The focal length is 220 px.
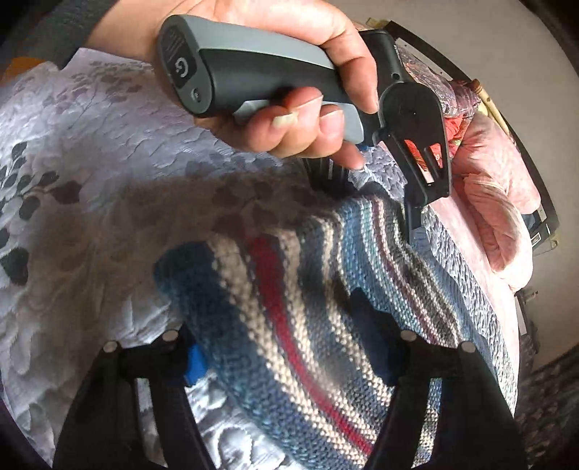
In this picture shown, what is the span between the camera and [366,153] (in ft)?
1.046

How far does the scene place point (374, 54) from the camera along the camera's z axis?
0.105 m

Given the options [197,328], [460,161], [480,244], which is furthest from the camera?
[460,161]

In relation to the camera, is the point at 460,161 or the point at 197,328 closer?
the point at 197,328

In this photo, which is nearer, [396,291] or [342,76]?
[342,76]

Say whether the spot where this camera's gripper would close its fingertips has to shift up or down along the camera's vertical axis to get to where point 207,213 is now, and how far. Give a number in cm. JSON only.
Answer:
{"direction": "up", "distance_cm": 5.1}

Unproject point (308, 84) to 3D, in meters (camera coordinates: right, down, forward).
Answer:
(0.008, -0.070, 0.083)

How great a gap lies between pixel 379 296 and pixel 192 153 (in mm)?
180

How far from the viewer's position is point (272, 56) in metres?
0.067

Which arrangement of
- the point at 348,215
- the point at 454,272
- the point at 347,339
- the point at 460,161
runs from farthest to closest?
the point at 460,161 → the point at 454,272 → the point at 348,215 → the point at 347,339

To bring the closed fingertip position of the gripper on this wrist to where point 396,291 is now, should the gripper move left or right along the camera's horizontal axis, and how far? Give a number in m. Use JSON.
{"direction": "right", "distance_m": 0.087}

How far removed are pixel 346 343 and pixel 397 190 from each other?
262mm

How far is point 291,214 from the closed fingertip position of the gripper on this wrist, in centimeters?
6.6

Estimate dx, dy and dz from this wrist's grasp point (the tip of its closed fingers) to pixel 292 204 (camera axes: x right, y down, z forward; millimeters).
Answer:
(0, -62, 47)

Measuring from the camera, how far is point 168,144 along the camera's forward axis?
0.474 feet

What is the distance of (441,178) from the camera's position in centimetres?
15.0

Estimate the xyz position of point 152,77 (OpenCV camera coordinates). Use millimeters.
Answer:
(-174, -201, 184)

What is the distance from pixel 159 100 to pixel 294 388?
268mm

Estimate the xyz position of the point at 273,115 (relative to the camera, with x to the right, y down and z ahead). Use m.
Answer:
(-0.006, -0.045, 0.074)

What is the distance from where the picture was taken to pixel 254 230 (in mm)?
145

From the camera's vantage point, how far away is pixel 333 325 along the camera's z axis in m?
0.122

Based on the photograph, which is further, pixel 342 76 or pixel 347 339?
pixel 347 339

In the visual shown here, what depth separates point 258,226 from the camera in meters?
0.148

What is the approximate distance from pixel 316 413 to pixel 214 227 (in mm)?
125

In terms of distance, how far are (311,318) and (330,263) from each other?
37 mm

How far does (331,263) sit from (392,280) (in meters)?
0.071

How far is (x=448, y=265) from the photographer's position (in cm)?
28.9
